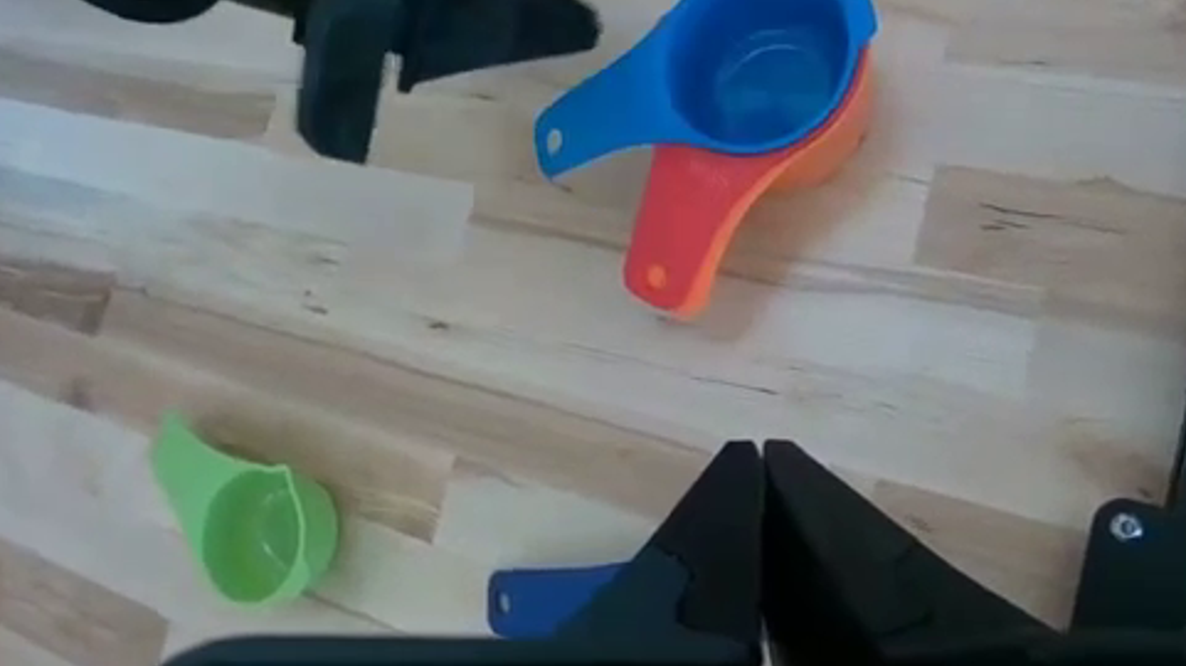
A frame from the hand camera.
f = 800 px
Horizontal move in the image needed to bring the blue measuring cup at <728, 85> to the green cup at <257, 511>: left.
The answer for where the green cup at <257, 511> is vertically in the image relative to the blue measuring cup at <728, 85> is down.
